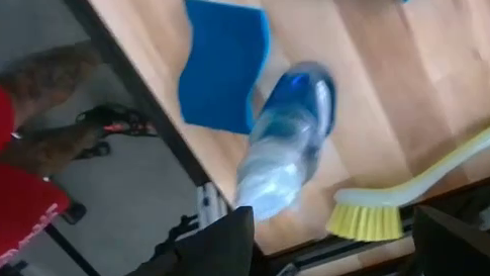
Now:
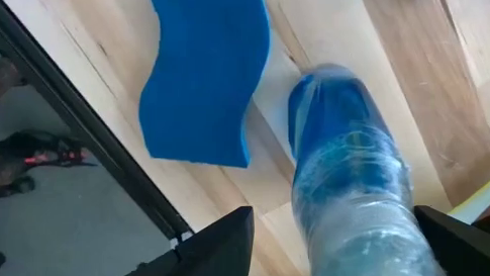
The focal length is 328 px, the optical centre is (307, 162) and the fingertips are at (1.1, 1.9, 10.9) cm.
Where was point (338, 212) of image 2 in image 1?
[255, 147]
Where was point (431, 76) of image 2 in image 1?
[394, 72]
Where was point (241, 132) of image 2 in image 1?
[247, 108]
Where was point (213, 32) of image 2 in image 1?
[228, 37]
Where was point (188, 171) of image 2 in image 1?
[212, 136]
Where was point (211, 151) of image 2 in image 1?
[225, 119]
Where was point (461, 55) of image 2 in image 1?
[418, 56]
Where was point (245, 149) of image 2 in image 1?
[248, 119]
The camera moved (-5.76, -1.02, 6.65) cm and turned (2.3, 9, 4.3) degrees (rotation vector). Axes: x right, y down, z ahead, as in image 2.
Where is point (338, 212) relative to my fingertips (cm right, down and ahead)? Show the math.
In image 1: (255, 147)
Lens distortion: small
With the camera's turn undone = (255, 147) rotated by (-2.3, -9, -4.3) degrees = (200, 166)
Disparity in x = 200 - 338 = -138 px
Pixels from centre = 200 - 307 = -107 px
Depth = (focal length × move right - pixels from centre × move ahead) / disparity = (328 × (-5.76) - (-107) × 6.65) / (-138) = (-1889.28 - (-711.55)) / (-138) = -1177.73 / (-138) = 8.5 cm
Right of the camera = (x - centre x) × depth / focal length = (338 - 307) × 8.5 / 328 = 0.8 cm
Down from the camera = (y - centre y) × depth / focal length = (212 - 162) × 8.5 / 328 = 1.3 cm
From the fingertips = (right, down, depth) - fingertips = (0.8, 1.3, 8.5) - (1.1, 1.9, 10.9) = (-0.3, -0.6, -2.4) cm
Between the fingers? maybe
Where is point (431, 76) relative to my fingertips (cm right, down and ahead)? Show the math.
In image 1: (394, 72)
Lens distortion: small
With the camera's turn undone = (394, 72) rotated by (-2.3, -9, -4.3) degrees = (334, 84)
Disparity in x = 334 - 431 = -97 px
Pixels from centre = 334 - 307 = 27 px
Depth = (focal length × move right - pixels from centre × move ahead) / disparity = (328 × (-5.76) - 27 × 6.65) / (-97) = (-1889.28 - 179.55) / (-97) = -2068.83 / (-97) = 21.3 cm
Right of the camera = (x - centre x) × depth / focal length = (431 - 307) × 21.3 / 328 = 8.1 cm
Down from the camera = (y - centre y) × depth / focal length = (76 - 162) × 21.3 / 328 = -5.6 cm
From the fingertips = (right, down, depth) - fingertips = (8.1, -5.6, 21.3) - (1.1, 1.9, 10.9) = (7.0, -7.5, 10.4) cm
Between the fingers? no
